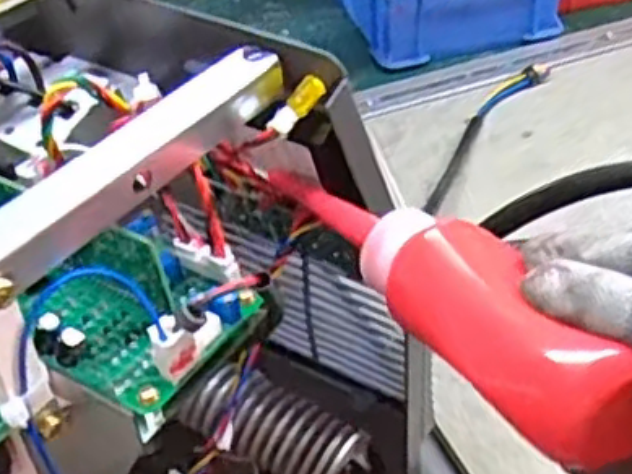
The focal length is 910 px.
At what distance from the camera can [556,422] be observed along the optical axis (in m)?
0.23

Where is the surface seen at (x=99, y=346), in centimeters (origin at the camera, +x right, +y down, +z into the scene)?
(-6.7, 3.4, 28.9)

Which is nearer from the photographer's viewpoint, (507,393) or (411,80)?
(507,393)

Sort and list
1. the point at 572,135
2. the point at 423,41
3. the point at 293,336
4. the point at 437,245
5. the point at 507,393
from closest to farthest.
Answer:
the point at 507,393
the point at 437,245
the point at 293,336
the point at 572,135
the point at 423,41

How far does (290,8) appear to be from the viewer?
1.02 meters

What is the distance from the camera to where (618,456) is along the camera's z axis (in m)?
0.25

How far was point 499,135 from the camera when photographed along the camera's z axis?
78.5 centimetres

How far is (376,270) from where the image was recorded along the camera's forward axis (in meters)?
0.28

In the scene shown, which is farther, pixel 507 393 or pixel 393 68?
pixel 393 68

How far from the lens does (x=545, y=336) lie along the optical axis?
23.7cm

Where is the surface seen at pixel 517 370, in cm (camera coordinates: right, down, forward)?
(5.3, 3.5, 23.7)

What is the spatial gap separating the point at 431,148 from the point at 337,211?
0.48m

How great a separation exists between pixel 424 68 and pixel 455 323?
2.175ft

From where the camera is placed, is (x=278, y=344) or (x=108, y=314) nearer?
(x=108, y=314)

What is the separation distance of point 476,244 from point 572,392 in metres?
0.06

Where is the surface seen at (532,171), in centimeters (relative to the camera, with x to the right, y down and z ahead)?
(18.1, -5.5, 75.0)

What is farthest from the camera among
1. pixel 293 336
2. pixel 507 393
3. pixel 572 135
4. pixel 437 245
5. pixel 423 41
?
pixel 423 41

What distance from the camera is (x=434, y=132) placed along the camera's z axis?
2.584 ft

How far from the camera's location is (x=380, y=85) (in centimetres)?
88.7

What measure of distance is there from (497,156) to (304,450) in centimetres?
41.5

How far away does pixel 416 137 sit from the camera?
78.1 cm

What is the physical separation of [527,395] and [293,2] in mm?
851

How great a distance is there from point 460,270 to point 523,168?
1.673 ft
